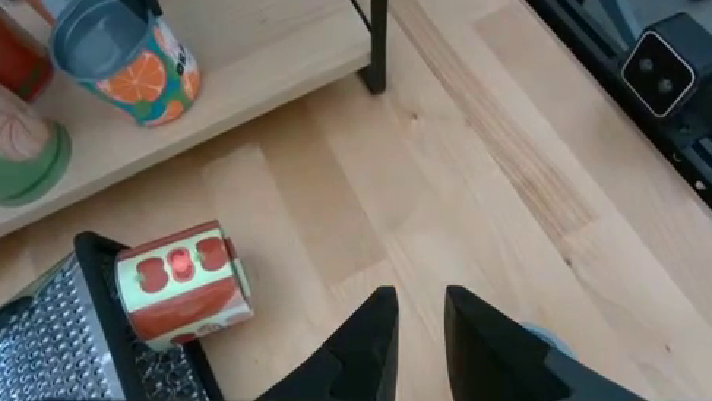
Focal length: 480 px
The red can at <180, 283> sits 25.4 cm from the camera.
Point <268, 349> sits 29.5 cm from the camera.
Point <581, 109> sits 32.6 cm from the camera.
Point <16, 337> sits 25.4 cm from the camera.
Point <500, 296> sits 28.2 cm from the camera.
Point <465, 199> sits 31.2 cm from the camera.
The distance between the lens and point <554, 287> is 27.9 cm.
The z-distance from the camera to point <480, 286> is 28.7 cm.
